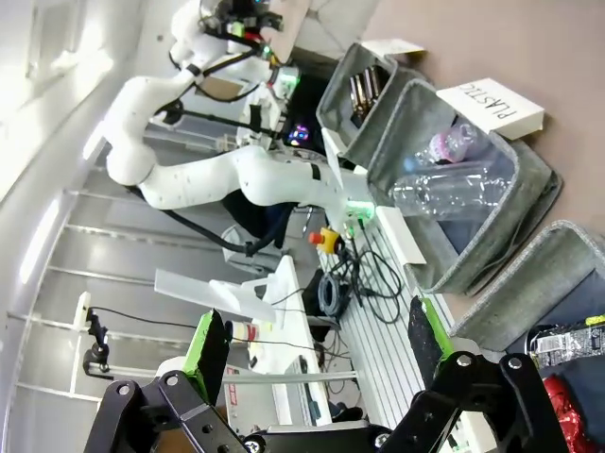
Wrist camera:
Q1. The black can @ <567, 341> — depth, in centimetres? Just the number.
A1. 27.3

Q2. Is the surface at <364, 286> or is the surface at <581, 142> the farther one from the camera?
A2. surface at <364, 286>

Q3. The surface at <436, 92>: more than 30 centimetres from the lens or not?
A3. Yes.

Q4. what is distance between the surface at <400, 77> and the black can @ <567, 341>
Report lengths in centimetres. Just the number.
A4. 50.0

